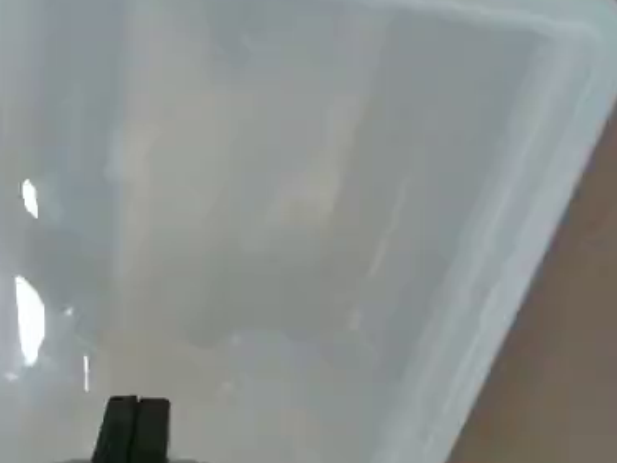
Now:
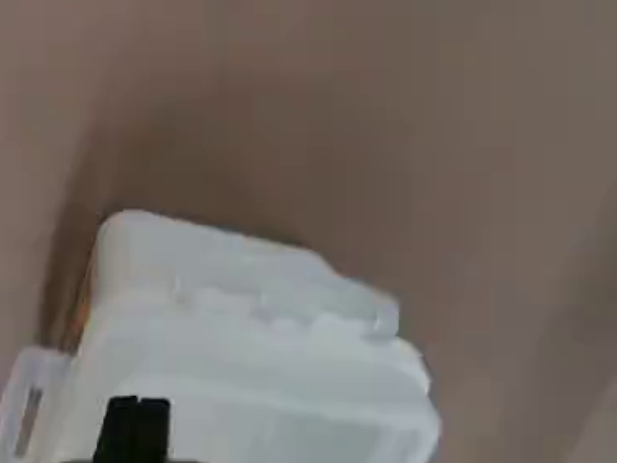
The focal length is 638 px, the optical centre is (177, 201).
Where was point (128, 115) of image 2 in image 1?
out of view
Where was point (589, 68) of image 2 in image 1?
out of view
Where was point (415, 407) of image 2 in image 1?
[588, 9]
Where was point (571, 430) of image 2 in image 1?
out of view
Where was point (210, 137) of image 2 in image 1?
out of view
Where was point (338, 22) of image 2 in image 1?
out of view
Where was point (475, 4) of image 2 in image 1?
out of view
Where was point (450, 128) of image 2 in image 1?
out of view
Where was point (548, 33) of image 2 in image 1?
out of view
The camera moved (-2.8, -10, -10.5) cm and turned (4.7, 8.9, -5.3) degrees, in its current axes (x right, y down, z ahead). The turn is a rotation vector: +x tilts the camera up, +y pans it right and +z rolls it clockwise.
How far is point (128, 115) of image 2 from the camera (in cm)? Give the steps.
Same point in image 1: out of view, so can't triangulate
Estimated depth ≈ 32.2 cm
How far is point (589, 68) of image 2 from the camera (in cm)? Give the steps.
Same point in image 1: out of view, so can't triangulate
Estimated depth ≈ 34.2 cm
